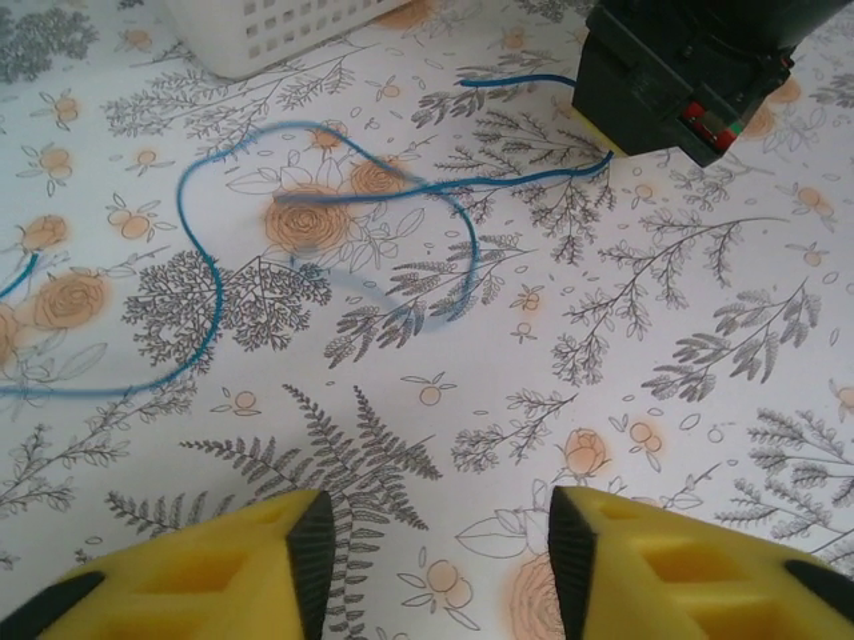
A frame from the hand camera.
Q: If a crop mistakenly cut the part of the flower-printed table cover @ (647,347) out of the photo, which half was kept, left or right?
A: left
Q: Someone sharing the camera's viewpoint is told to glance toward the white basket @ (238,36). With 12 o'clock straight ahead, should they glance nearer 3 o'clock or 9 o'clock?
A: 9 o'clock
